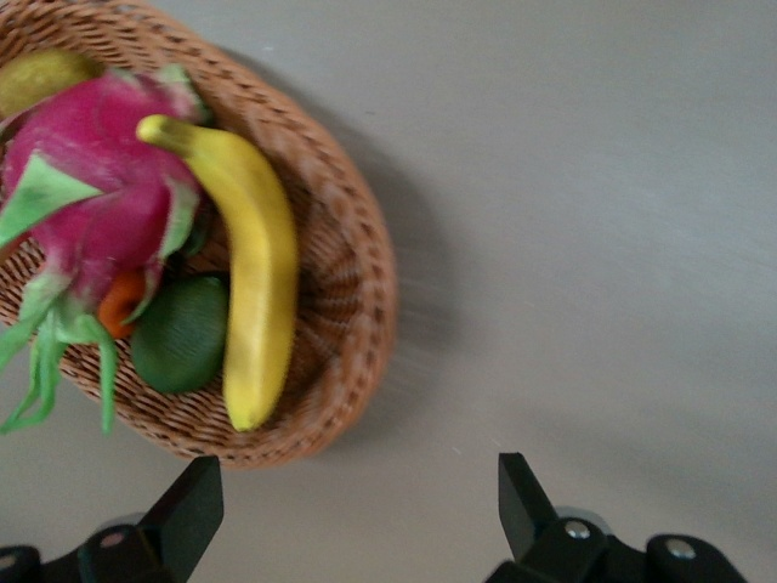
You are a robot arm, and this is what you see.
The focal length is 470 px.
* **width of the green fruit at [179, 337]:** 2.3 inches.
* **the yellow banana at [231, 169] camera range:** 10.5 inches.
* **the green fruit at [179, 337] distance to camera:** 11.6 inches.
